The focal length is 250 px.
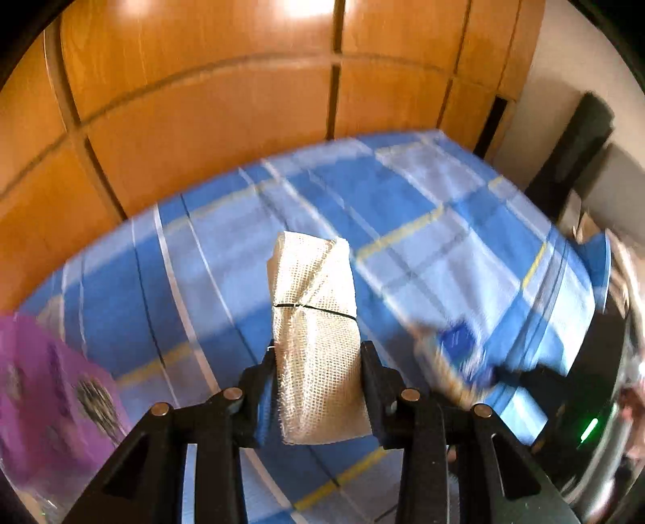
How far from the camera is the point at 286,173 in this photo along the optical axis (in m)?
0.323

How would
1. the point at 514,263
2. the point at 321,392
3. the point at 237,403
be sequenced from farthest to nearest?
the point at 514,263 > the point at 321,392 > the point at 237,403

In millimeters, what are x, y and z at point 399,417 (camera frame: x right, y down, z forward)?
(25, 43, 68)

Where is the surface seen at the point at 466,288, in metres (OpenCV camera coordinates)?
(0.160, 0.008, 0.239)

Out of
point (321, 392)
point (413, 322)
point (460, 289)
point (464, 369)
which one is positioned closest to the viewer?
point (321, 392)

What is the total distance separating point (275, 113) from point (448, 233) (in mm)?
307

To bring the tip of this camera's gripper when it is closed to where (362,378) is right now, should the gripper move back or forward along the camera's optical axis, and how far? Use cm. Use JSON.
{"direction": "back", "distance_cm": 2.9}

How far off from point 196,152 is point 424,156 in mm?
388

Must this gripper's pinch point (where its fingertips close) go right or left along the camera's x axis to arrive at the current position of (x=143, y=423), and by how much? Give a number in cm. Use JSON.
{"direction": "left", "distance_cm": 5.5}

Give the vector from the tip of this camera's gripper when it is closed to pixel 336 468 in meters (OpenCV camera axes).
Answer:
(0.013, 0.103, 0.015)

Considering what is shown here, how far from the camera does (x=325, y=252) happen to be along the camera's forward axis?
13.9 cm

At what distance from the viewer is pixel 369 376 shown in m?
0.092

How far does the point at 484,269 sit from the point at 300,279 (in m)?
0.246

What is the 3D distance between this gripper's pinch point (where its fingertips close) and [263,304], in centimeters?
10.0

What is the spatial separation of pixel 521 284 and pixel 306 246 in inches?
11.61

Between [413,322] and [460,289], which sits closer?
[413,322]

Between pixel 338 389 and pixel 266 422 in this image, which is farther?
pixel 338 389

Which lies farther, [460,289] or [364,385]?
[460,289]

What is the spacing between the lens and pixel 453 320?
0.218 m

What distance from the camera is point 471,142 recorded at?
70.9 cm

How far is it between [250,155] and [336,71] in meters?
0.206

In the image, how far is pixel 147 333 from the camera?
0.189m

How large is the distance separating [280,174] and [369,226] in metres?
0.149

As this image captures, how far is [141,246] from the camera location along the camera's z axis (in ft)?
0.793

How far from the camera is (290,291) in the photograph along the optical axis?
12.6 centimetres

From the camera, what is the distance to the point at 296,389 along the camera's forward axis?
0.313ft

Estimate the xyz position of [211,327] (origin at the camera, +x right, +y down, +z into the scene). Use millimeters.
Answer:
(-96, 40, 201)
